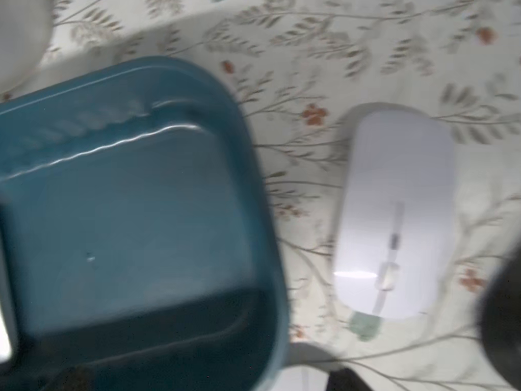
width of the white oval plastic mouse (cm)? No need to be exact. Say it as you would aloud. -> Six centimetres.
depth of the white oval plastic mouse
[cm] No need to be exact. Say it as you would aloud. -> Nineteen centimetres.
